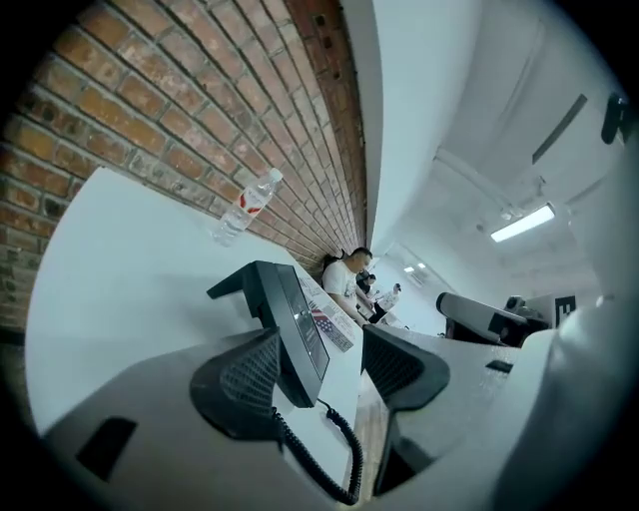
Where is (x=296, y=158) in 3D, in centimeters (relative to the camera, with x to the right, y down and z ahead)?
(-9.1, -35.3, 49.6)

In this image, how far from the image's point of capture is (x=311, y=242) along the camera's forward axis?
106.2 centimetres

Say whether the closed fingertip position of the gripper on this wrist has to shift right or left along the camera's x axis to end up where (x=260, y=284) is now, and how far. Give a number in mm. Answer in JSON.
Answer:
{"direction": "left", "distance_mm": 78}

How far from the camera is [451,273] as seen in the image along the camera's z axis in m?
2.58

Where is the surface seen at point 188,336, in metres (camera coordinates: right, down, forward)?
(-0.152, 0.095, 0.128)

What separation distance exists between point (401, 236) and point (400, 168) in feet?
7.95

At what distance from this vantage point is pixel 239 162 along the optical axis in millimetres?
365

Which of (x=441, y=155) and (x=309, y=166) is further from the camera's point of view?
(x=441, y=155)

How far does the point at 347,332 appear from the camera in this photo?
39.7 cm

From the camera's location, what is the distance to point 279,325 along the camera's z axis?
15.7 centimetres

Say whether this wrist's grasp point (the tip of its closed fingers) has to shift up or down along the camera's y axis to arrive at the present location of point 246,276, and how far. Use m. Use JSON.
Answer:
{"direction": "up", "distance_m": 0.026}

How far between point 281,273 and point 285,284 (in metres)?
0.02

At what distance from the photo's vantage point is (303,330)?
0.21m

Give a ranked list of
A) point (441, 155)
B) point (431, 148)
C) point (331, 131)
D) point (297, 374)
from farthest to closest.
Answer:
point (441, 155) > point (431, 148) > point (331, 131) > point (297, 374)

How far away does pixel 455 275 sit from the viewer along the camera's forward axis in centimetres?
254.3

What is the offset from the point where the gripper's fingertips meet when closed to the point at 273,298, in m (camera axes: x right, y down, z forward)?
(-0.065, 0.000, 0.063)

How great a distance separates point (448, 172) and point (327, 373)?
2.57 m

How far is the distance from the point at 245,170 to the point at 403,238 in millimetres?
3304

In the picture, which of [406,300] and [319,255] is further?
[406,300]

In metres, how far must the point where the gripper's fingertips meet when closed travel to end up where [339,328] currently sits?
0.31

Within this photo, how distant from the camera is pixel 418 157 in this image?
3.534 feet

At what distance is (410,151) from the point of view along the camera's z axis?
0.84m

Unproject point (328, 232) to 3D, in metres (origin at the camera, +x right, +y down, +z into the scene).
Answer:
(0.062, -0.175, 1.165)

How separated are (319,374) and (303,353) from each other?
4.8cm

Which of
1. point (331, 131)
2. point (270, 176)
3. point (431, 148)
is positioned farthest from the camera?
point (431, 148)

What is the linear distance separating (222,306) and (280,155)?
0.48 meters

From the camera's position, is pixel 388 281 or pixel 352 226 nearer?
pixel 352 226
